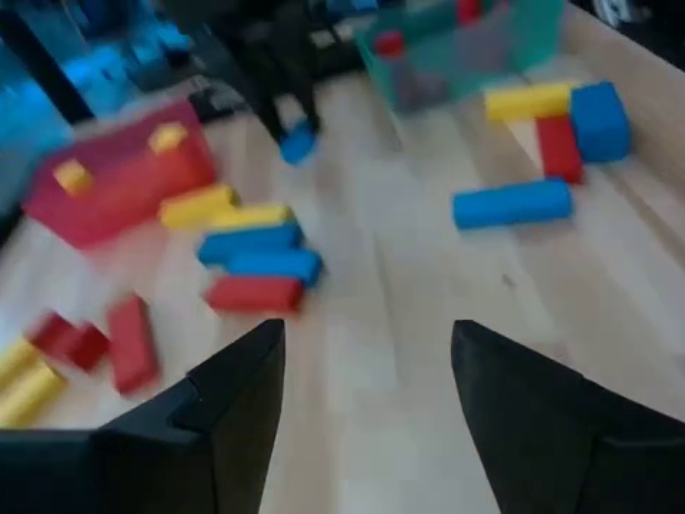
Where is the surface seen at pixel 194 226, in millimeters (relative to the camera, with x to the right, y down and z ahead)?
(-145, -30, 450)

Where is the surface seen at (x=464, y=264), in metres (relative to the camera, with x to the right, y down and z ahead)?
(0.081, 0.005, 0.309)

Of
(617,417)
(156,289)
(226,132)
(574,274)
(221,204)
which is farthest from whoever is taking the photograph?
(226,132)

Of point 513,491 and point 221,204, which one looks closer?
point 513,491

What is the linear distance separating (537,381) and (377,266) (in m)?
0.26

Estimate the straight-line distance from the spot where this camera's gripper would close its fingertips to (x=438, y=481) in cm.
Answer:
14.7

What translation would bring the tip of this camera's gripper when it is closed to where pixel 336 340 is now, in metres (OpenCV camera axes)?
(-0.011, 0.034, 0.190)

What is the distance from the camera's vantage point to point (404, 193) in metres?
0.38

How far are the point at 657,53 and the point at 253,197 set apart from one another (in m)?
0.38

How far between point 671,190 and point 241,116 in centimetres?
47.6

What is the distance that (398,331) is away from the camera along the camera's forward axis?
28.8 cm

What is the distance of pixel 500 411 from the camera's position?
0.08 m

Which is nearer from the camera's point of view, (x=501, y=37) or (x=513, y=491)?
(x=513, y=491)

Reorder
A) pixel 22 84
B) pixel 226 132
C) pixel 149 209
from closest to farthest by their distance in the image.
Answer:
pixel 149 209, pixel 226 132, pixel 22 84

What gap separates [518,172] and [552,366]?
305mm

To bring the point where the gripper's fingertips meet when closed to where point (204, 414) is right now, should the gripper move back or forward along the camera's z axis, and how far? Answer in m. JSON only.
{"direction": "back", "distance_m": 0.048}

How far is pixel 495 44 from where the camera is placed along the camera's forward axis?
0.43 m

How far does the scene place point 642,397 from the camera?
219 mm

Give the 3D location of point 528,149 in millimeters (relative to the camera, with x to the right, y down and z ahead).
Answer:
(148, -86, 371)

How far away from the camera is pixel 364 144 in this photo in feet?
1.49

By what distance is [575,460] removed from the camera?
0.06 m

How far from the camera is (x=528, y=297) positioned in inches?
10.90

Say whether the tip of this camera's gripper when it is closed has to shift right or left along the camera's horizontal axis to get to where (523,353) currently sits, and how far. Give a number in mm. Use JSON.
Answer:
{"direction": "right", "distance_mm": 27}

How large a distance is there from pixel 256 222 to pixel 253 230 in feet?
0.04

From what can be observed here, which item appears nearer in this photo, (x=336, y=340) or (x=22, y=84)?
(x=336, y=340)

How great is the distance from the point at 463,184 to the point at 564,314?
0.14 meters

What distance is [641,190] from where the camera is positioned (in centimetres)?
30.7
